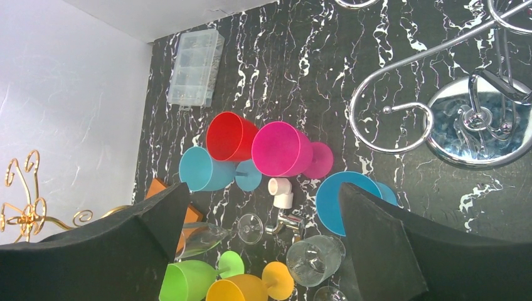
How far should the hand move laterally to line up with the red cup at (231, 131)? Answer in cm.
left 5.9 centimetres

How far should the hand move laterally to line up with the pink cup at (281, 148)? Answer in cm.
right 3.0 centimetres

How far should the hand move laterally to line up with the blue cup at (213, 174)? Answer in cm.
left 8.7 centimetres

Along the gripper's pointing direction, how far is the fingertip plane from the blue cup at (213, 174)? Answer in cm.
19.6 centimetres

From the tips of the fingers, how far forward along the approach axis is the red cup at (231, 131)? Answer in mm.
277 millimetres

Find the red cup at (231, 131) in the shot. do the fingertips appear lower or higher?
lower

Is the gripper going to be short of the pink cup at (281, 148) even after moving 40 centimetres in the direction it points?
no

